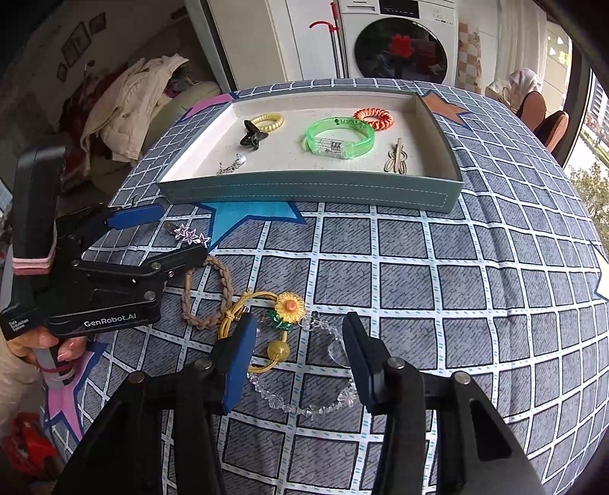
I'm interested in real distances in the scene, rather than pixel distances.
Input: How far apart, point to point, are point (453, 264) and point (466, 140)? Roughly is fine.
Output: Around 207 millimetres.
Input: What's the camera's distance to point (148, 320)? Roughly is fine.
Output: Somewhere near 111 millimetres.
Input: Report the point-to-point distance between point (148, 320) and point (154, 310). Roughly is fine.
Output: I'd say 8 millimetres.
